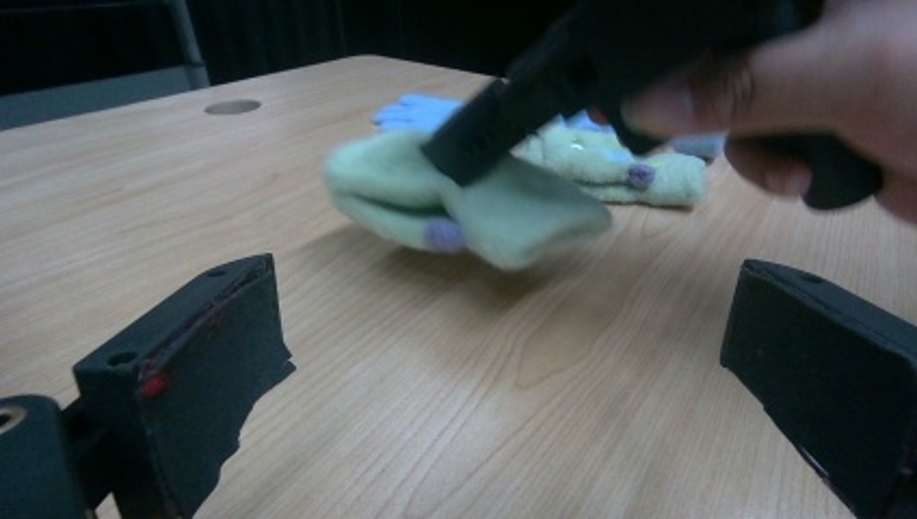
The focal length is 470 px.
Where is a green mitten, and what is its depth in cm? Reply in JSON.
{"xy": [520, 215], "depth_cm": 18.4}
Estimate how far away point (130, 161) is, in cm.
33.3
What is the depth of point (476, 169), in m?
0.178
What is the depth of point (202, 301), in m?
0.073
